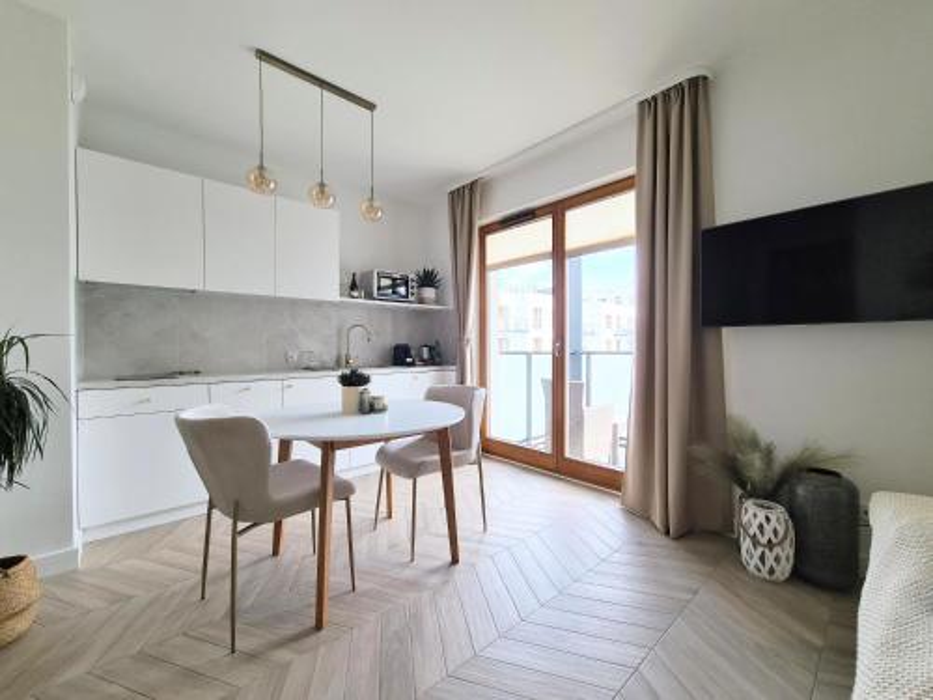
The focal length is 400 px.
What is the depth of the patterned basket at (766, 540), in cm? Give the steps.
Opposite edges: (767, 500), (767, 580)
Real span ≈ 37.5 cm
Span in pixels = 580 - 500 = 80 px
Depth = focal length × real span / span in pixels = 400 × 37.5 / 80 = 187.5 cm
